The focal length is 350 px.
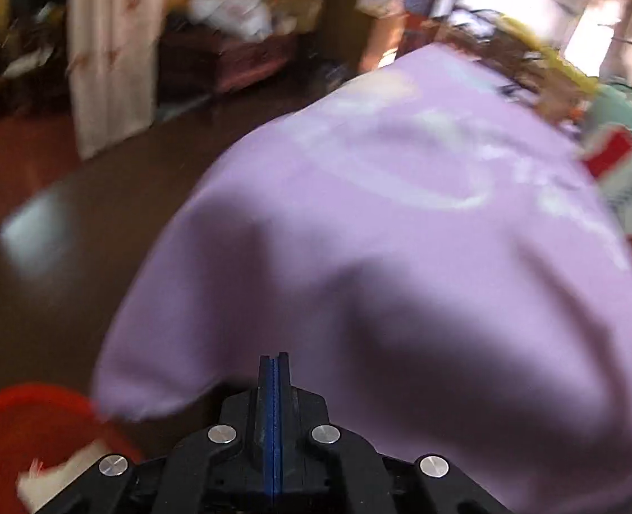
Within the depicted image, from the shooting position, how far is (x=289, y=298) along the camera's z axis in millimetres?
120

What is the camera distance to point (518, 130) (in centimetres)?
37.4

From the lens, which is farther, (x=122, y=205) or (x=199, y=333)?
(x=122, y=205)

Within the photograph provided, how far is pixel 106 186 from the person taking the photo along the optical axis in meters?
1.223

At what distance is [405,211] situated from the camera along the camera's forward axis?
5.77 inches

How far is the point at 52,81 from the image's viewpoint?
1.842m

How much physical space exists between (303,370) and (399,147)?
0.136 meters

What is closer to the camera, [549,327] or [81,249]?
[549,327]

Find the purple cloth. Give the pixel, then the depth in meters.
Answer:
(387,255), 0.125 meters

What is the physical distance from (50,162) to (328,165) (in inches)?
73.69

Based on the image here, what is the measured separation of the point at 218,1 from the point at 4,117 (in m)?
1.864

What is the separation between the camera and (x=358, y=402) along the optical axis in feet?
0.382

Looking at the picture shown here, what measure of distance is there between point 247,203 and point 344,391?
78 millimetres

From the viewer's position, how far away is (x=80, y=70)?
1.124m

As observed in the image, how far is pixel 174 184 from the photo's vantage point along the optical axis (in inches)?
50.68

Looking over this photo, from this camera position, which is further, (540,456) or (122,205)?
(122,205)

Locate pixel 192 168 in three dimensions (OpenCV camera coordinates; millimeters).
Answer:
(-519, -385, 1380)

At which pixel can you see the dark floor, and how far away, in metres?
[50, 255], 0.921 metres

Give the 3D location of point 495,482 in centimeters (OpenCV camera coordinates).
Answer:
(7.7, 9.0, 10.5)
